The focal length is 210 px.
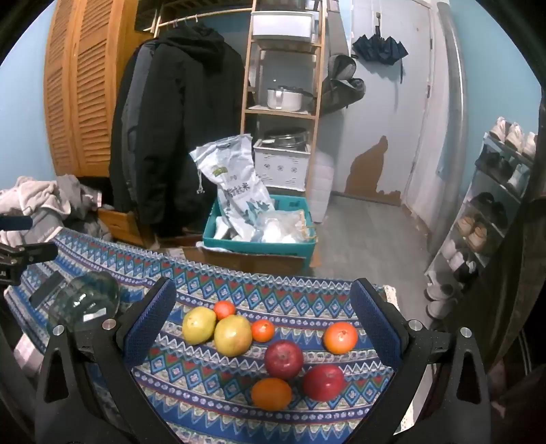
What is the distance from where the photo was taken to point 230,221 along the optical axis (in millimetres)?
680

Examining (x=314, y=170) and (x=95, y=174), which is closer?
(x=95, y=174)

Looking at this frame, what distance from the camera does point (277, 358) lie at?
0.951 feet

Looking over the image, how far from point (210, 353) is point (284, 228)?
0.433 m

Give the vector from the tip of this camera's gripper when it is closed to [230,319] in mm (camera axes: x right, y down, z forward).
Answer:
(-60, 139, 213)

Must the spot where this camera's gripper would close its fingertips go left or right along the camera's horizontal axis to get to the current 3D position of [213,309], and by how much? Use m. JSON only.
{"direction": "left", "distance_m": 0.099}

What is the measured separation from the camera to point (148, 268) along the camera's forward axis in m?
0.468

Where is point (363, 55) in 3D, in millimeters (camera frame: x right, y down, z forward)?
(688, -1141, 999)

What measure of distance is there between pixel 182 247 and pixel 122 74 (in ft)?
2.600

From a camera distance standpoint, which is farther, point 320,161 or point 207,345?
point 320,161

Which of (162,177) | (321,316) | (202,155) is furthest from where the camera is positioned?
(162,177)

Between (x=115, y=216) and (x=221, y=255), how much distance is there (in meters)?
0.721

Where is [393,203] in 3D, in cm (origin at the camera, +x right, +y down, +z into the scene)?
(115.1, -15.6, 161.7)

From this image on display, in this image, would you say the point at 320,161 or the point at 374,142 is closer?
the point at 320,161

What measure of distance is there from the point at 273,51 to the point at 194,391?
4.106 feet

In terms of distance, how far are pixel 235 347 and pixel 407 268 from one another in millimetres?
1129

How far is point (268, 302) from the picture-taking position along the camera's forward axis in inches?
16.99

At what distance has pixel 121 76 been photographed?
21.30 inches

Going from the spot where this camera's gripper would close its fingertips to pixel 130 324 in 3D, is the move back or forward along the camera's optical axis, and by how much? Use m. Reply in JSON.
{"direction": "back", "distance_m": 0.064}

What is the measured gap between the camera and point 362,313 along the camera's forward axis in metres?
0.093

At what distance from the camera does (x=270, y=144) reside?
861 mm

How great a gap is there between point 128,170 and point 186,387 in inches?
28.33

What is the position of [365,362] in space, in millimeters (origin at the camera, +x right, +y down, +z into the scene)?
(194, 271, 301)

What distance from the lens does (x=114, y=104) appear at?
58.4 cm

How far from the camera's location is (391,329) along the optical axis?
0.216 ft

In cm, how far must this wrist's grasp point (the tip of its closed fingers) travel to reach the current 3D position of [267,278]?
34.5

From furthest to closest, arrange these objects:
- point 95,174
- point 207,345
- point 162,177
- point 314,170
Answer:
point 314,170, point 95,174, point 162,177, point 207,345
